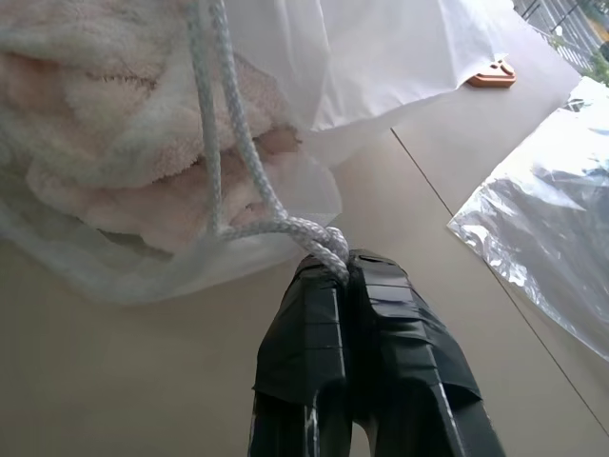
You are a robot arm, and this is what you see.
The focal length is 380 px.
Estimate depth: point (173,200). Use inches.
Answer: 5.8 in
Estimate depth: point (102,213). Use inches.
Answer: 5.6 in
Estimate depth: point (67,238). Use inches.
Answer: 5.8 in
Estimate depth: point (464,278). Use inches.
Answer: 8.7 in
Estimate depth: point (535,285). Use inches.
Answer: 9.3 in
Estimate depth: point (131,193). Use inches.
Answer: 5.7 in
